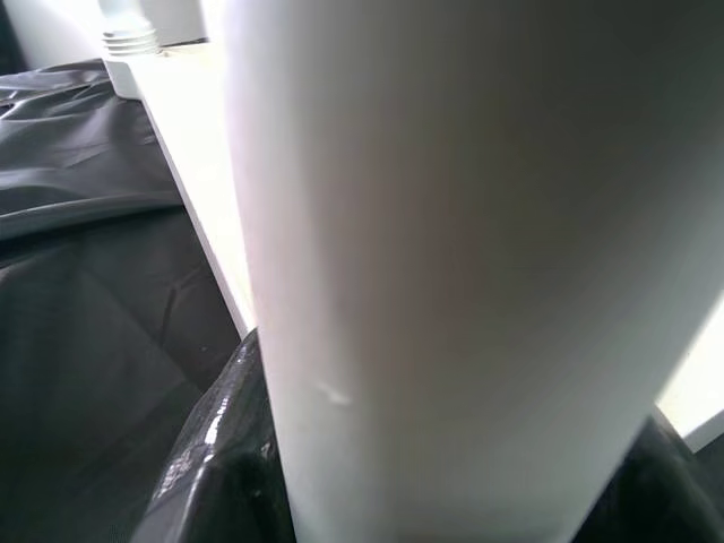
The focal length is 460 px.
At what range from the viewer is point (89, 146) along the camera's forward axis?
1.111 feet

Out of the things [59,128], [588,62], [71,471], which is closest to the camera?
[588,62]

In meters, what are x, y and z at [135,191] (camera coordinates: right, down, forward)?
(-0.137, -0.045, 0.276)

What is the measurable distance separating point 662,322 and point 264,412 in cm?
5.3

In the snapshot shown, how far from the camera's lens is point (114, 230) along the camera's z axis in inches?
9.73

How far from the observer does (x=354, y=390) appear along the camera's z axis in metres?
0.057

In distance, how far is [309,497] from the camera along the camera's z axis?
0.202 ft

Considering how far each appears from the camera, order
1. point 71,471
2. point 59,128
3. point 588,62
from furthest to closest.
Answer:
point 59,128 → point 71,471 → point 588,62

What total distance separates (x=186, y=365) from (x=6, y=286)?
9.3cm

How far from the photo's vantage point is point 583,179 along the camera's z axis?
0.044 metres

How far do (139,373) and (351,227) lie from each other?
172 millimetres

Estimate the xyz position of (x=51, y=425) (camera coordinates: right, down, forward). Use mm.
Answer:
(-116, 59, 170)

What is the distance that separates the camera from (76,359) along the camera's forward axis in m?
0.190

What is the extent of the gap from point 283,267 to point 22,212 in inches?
9.91

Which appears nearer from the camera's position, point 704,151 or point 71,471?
point 704,151

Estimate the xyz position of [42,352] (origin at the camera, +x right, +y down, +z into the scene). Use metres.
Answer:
(-0.132, 0.036, 0.189)

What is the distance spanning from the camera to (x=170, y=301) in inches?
8.50

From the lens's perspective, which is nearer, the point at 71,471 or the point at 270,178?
the point at 270,178

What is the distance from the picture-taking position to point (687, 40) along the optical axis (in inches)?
1.53

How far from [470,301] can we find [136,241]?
235mm

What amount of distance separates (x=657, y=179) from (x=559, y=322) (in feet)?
0.058

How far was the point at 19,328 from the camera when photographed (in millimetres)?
193

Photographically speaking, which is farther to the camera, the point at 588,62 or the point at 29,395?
the point at 29,395
